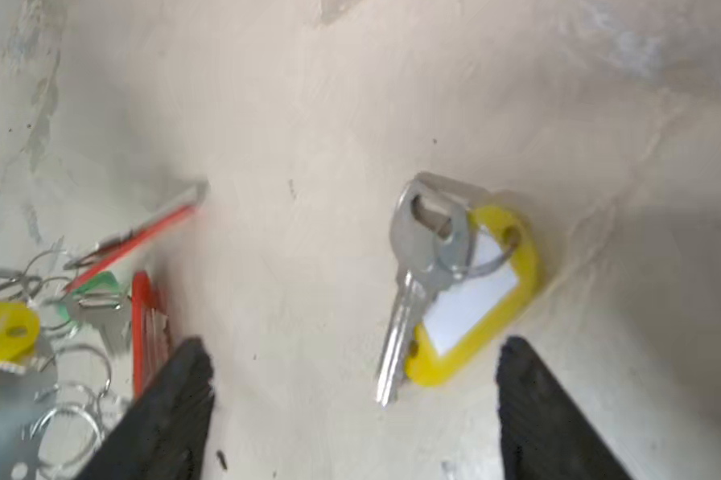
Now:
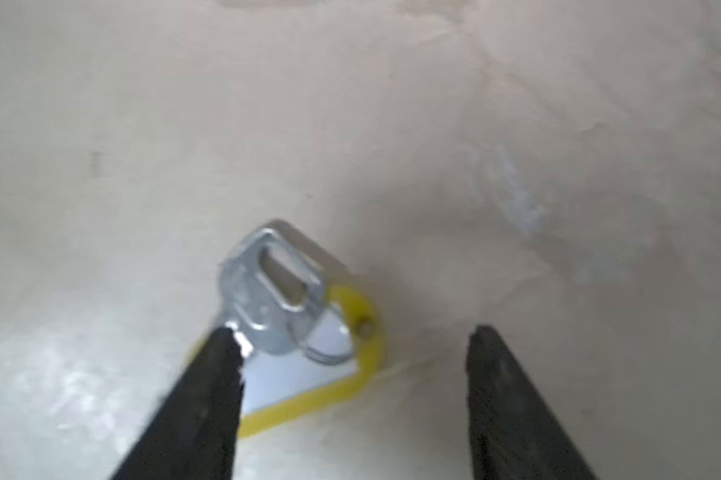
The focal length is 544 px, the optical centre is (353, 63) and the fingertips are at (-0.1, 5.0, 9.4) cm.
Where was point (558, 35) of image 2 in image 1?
out of view
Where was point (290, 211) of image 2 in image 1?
[426, 161]
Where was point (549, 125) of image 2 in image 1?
out of view
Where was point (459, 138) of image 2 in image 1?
[540, 17]
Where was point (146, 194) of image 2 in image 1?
[327, 197]
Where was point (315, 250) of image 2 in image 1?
[455, 186]
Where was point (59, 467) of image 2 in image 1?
[342, 443]
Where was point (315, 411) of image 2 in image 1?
[497, 336]
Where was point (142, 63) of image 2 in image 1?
[295, 99]
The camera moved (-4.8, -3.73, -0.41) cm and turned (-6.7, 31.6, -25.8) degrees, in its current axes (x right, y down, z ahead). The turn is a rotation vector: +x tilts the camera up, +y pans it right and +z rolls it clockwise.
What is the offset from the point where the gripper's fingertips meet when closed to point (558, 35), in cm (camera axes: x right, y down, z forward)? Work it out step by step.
In image 1: out of view, so can't triangulate
Depth by eye ≈ 13.2 cm
Right of the camera = (x − centre x) × depth / focal length = (558 − 353) × 13.2 / 544 = 5.0 cm
Down from the camera = (y − centre y) × depth / focal length = (35 − 63) × 13.2 / 544 = -0.7 cm
Offset = (right, down, depth) − fingertips = (5.0, -0.7, 13.2) − (-0.1, 5.0, 9.4) = (5.1, -5.7, 3.8) cm
Between the fingers? no
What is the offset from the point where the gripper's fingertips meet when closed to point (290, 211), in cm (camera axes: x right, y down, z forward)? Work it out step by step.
In image 1: (426, 161)
Lens distortion: small
With the camera's turn undone = (426, 161) rotated by (6.7, -31.6, 25.8) degrees = (81, 55)
Shift in x = 81 − 290 = -209 px
Pixels from centre = 81 − 353 = -272 px
Depth = (focal length × move right − pixels from centre × move ahead) / shift = (544 × (-4.8) − (-272) × (-0.41)) / (-209) = (-2611.2 − 111.52) / (-209) = -2722.72 / (-209) = 13.0 cm
Right of the camera ≈ -1.5 cm
Down from the camera ≈ 3.3 cm
Offset = (right, down, depth) − fingertips = (-1.5, 3.3, 13.0) − (-0.1, 5.0, 9.4) = (-1.4, -1.7, 3.6) cm
Between the fingers? no
